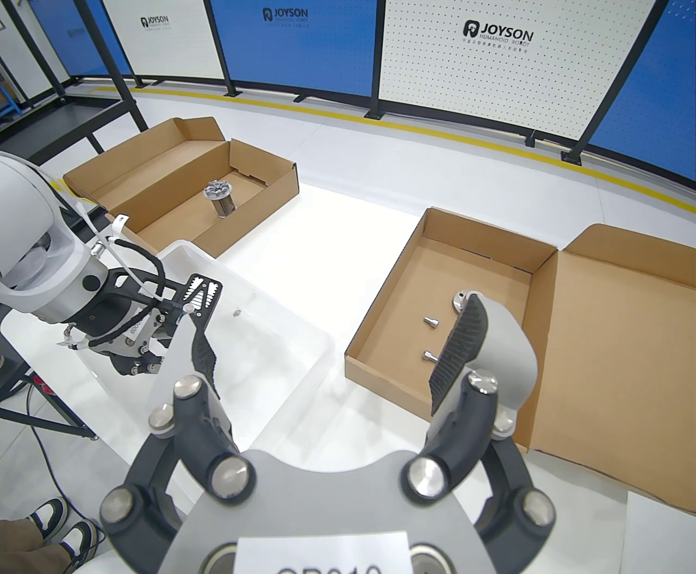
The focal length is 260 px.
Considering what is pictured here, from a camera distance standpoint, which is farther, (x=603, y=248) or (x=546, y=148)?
(x=546, y=148)

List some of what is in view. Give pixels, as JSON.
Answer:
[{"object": "clear bin", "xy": [261, 298]}]

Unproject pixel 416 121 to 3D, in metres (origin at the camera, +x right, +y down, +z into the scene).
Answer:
(0.472, -1.025, 1.639)

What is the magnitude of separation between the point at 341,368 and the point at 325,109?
6.393ft

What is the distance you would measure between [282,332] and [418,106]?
1.773 metres

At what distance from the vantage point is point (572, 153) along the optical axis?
1.395m

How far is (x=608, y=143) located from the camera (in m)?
1.279

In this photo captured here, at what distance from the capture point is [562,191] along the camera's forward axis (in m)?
1.225

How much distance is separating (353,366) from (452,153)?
151.8 cm

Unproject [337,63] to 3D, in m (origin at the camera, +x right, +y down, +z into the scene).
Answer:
(-0.031, -1.354, 1.564)

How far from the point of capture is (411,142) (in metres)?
1.508

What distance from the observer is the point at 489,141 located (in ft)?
4.869

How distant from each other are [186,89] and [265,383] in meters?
2.844

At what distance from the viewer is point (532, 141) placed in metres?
1.475

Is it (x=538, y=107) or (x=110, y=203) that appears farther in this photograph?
(x=538, y=107)

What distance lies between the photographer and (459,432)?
0.066 m

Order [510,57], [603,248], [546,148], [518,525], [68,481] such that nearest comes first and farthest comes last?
[518,525] → [603,248] → [68,481] → [510,57] → [546,148]

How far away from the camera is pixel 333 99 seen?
1.757 meters
